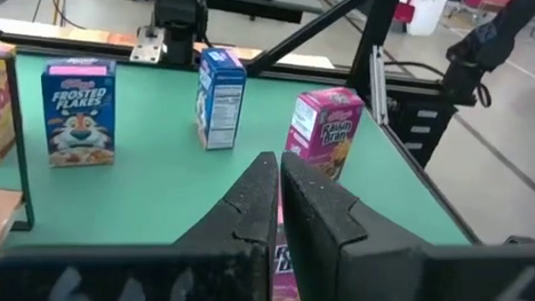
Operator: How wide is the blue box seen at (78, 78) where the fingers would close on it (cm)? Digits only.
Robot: 7.0
